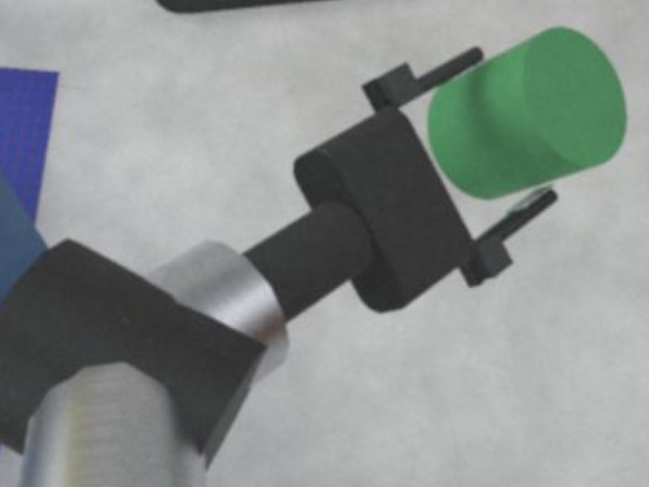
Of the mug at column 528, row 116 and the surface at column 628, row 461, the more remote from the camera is the surface at column 628, row 461.
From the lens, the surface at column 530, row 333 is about 26.5 in away.
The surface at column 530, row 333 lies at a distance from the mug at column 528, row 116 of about 7.9 in.
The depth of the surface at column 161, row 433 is 13.8 in.
